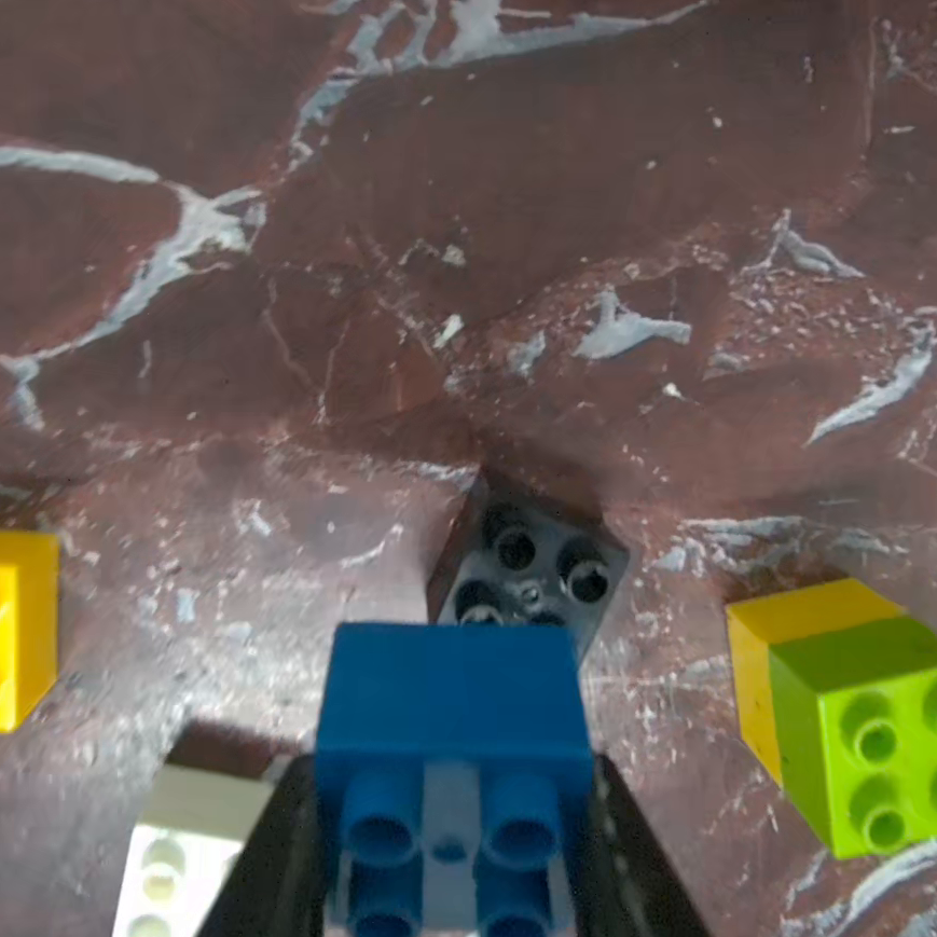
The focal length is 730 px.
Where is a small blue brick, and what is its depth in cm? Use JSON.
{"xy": [452, 760], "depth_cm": 8.4}
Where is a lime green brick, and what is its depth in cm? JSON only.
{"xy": [876, 689], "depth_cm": 13.5}
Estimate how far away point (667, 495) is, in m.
0.167
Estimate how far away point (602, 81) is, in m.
0.156
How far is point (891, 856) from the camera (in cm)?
18.2
